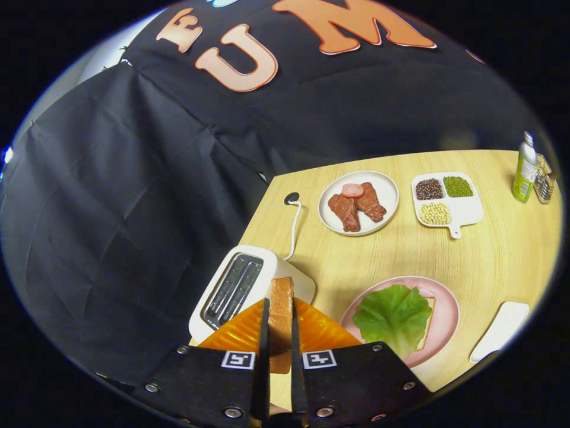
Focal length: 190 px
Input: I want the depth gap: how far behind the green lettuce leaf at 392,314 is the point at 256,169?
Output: 31.1 inches
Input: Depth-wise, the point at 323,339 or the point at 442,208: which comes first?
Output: the point at 323,339
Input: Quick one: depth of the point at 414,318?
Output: 7.9 inches
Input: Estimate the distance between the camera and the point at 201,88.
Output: 24.8 inches
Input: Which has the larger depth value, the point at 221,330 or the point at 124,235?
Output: the point at 124,235
